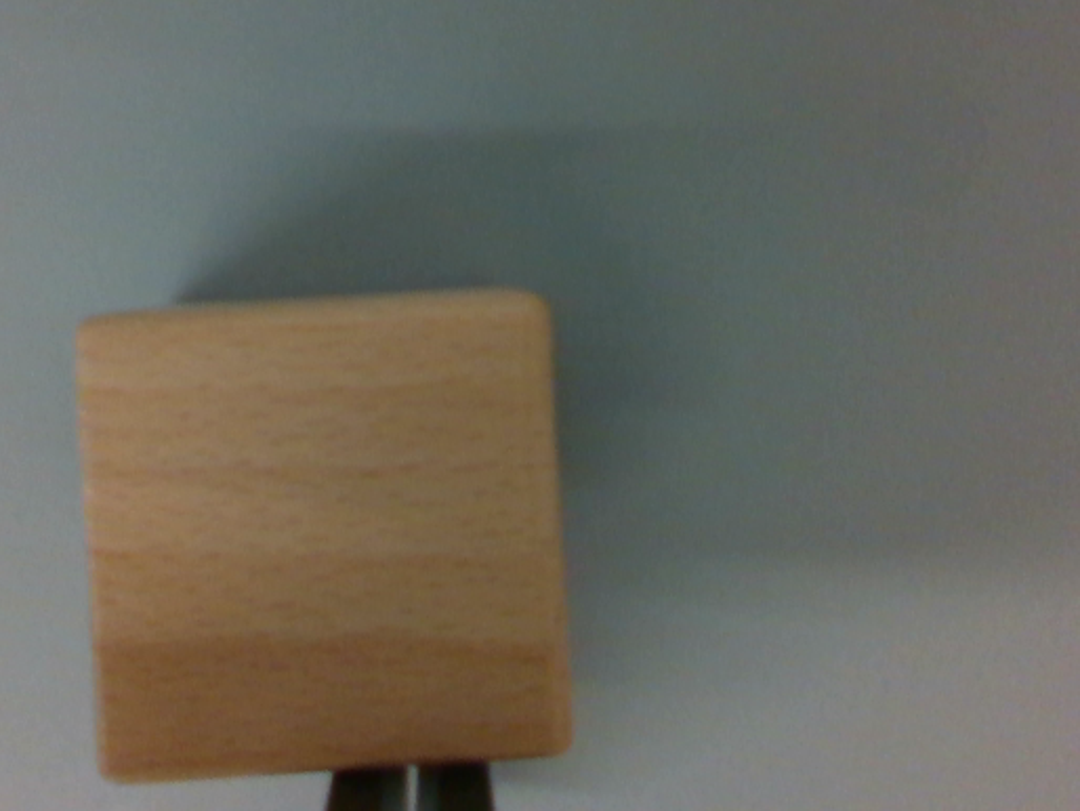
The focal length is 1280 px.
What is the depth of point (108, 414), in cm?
11.7
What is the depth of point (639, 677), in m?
0.162
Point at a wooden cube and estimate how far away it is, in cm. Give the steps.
Position in the image: (320, 475)
Opposite edges: (89, 548), (557, 520)
Span in the image = sqrt((557 - 89)^2 + (548 - 520)^2) = 469 px
Actual span: about 4.3 cm
Depth = focal length * actual span / span in the image = 1280 * 4.3 / 469 = 11.7 cm
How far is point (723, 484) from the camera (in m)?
0.160
